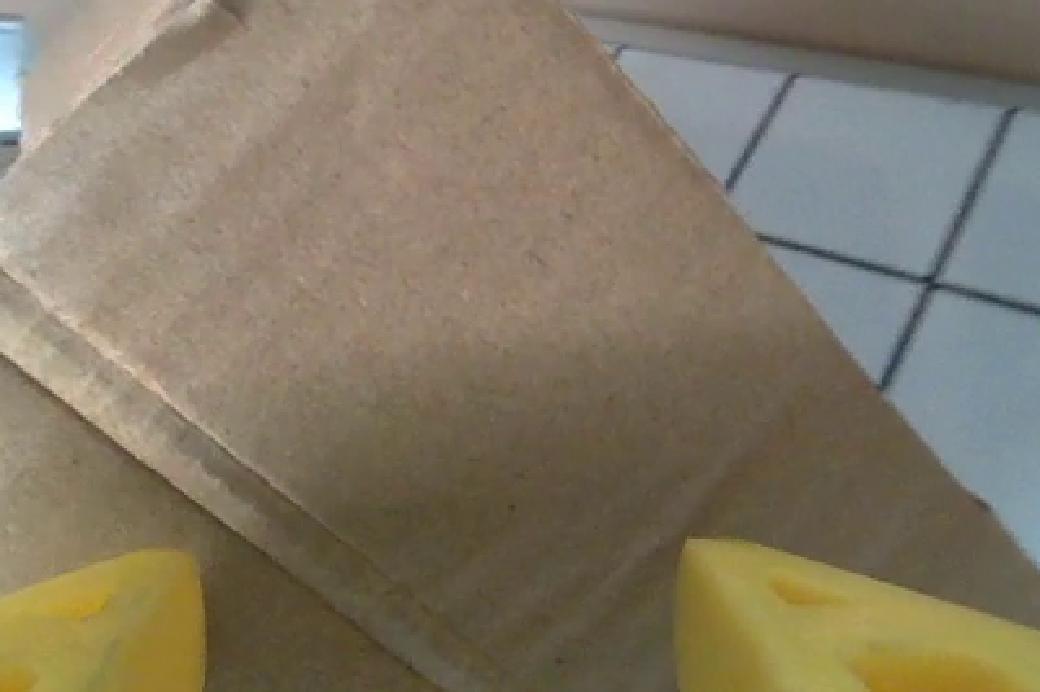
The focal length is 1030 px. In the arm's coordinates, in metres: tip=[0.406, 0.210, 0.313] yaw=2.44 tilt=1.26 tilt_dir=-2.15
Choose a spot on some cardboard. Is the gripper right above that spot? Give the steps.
Cardboard: pixel (429, 340)
Going straight down, the gripper lands at: (460, 623)
Error right in the picture ≈ 0.005 m (measured parallel to the ground, though from here the point appears left of the landing spot)
Error up in the picture ≈ 0.017 m
Picture right, in the arm's axes = (cos(yaw), sin(yaw)) = (cos(2.44), sin(2.44)) = (-0.764, 0.645)
Picture up, in the arm's axes = (-sin(yaw), cos(yaw)) = (-0.645, -0.764)
Move = error right * picture right + error up * picture up = 0.005 * (-0.764, 0.645) + 0.017 * (-0.645, -0.764) = (-0.015, -0.010) m
Target = tip + move = (0.406, 0.210) + (-0.015, -0.010) = (0.391, 0.200) m
Distance to move = sqrt((-0.015)^2 + (-0.010)^2) = 0.018 m
Lined up (within 0.02 m)? 0.018 < 0.02, so yes
